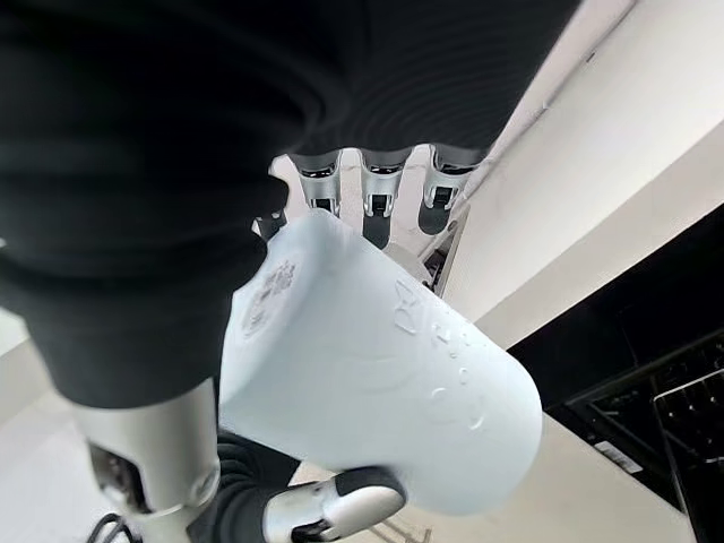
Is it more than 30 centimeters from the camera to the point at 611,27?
Yes
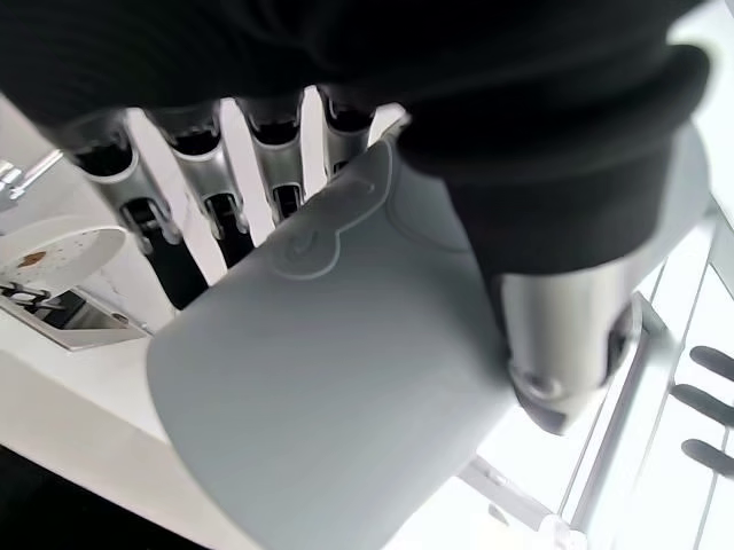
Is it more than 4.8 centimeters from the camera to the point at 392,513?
Yes
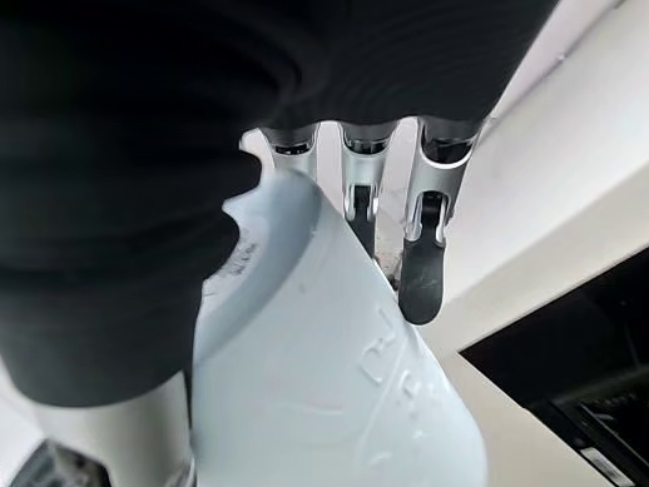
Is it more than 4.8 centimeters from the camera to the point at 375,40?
Yes
